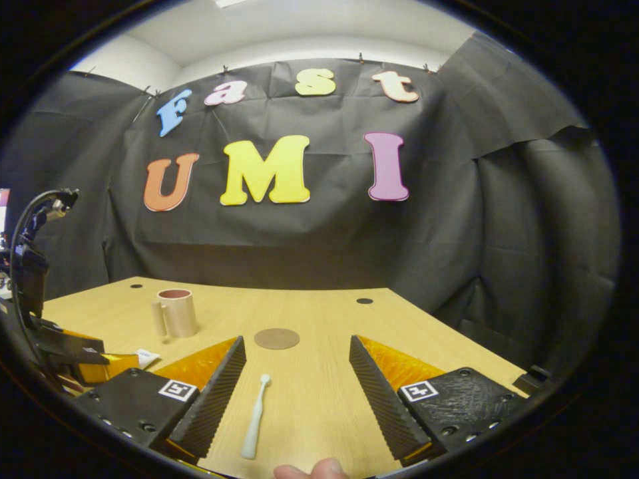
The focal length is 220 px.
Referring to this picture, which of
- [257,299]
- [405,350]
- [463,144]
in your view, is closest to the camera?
[405,350]

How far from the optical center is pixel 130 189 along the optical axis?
2.526 ft

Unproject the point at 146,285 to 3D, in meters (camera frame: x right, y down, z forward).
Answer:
(-0.663, 0.199, 0.608)

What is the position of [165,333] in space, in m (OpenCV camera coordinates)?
(-0.264, 0.185, 0.264)

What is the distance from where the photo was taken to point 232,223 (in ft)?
2.509

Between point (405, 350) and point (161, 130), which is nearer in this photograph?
point (405, 350)

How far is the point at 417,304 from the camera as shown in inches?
29.63

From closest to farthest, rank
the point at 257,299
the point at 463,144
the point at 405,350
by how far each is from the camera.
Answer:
the point at 405,350
the point at 257,299
the point at 463,144

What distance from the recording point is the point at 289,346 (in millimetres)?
343

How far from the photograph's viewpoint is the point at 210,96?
831mm

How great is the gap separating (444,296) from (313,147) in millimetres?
866

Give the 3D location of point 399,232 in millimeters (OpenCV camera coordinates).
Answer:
(295, -31, 756)

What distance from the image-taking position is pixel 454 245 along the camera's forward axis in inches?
28.93

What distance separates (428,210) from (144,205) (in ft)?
4.156

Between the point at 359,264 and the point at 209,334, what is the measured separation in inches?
22.37

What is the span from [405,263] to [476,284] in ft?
1.254

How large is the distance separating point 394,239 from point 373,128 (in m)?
0.535

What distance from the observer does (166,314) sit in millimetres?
289

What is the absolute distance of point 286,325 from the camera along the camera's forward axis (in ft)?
1.439

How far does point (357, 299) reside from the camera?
63.4cm

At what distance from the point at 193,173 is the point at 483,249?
1.305 metres

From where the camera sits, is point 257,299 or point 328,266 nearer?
point 257,299

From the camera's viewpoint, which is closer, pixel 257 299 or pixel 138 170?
pixel 257 299
